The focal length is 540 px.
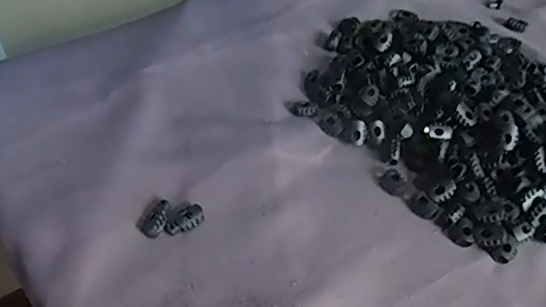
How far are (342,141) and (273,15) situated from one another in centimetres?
17.8

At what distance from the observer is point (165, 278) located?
0.361 m

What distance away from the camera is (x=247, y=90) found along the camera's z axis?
1.590 feet

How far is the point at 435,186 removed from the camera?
423 millimetres

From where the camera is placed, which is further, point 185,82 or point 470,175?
point 185,82

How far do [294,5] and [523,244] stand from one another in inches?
12.92

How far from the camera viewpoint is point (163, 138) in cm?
43.3

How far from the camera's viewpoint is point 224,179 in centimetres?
41.6

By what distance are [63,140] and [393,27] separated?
35.4 centimetres

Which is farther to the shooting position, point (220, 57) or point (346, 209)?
point (220, 57)

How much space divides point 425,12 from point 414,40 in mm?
106

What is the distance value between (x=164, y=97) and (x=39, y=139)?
10.7 cm

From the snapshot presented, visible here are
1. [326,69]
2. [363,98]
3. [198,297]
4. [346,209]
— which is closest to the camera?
[198,297]

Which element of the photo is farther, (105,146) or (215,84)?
(215,84)

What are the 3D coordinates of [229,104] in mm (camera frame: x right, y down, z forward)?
(-37, -43, 466)

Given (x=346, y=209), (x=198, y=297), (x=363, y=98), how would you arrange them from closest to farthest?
(x=198, y=297) → (x=346, y=209) → (x=363, y=98)

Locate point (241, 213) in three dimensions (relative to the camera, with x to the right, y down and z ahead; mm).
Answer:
(-23, 44, 398)

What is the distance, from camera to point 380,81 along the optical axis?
485mm

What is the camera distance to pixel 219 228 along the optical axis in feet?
1.278

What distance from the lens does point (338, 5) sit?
583 mm

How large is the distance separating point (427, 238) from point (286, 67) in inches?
8.33

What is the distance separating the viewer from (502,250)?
15.65 inches

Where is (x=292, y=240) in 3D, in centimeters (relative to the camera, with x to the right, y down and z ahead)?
(1.4, 6.2, 38.5)
